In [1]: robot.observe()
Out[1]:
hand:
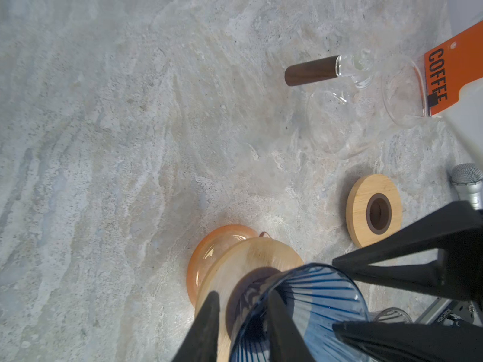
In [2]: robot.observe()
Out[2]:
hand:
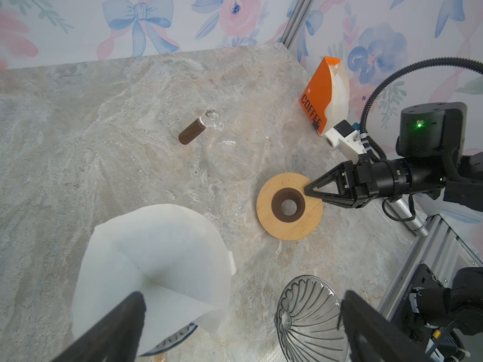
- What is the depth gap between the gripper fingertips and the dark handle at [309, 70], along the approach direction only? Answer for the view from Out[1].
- 0.200 meters
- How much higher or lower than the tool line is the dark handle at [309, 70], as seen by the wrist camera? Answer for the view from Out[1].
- Up by 0.093 meters
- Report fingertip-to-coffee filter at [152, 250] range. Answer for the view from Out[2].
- 0.130 meters
